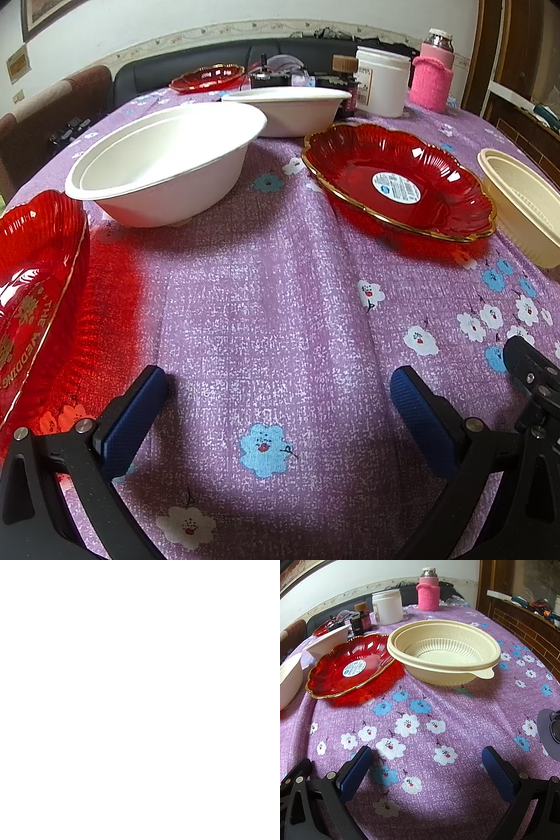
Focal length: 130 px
Q: So how far away from us is the stickered red plate located at [351, 667] in this picture? A rough figure will do. Use a full sentence.
A: As far as I can tell, the stickered red plate located at [351, 667] is 203mm from the camera.
Q: The cream bowl located at [444, 652] and the surface at [442, 615]: which of them is farther from the lens? Use a full sentence.
A: Looking at the cream bowl located at [444, 652] and the surface at [442, 615], the one further back is the surface at [442, 615].
Q: Estimate depth: the surface at [433, 608]. A rough figure will do. Use a full sentence.
A: From the viewpoint of this photo, the surface at [433, 608] is 405mm away.
Q: How distant is the cream bowl located at [444, 652] from the stickered red plate located at [351, 667]? A rough figure will do. Use a full sentence.
A: From the stickered red plate located at [351, 667] to the cream bowl located at [444, 652] it is 160mm.
Q: In this picture, how far from the camera is the surface at [458, 785]? A rough figure will do. Use a full sentence.
A: The camera sees the surface at [458, 785] at a depth of 89mm.
Q: How much extra depth does the surface at [423, 633] have over the surface at [427, 734]? A rough figure will do. Use a full sentence.
A: Seen from the camera, the surface at [423, 633] lies further off than the surface at [427, 734] by about 82mm.
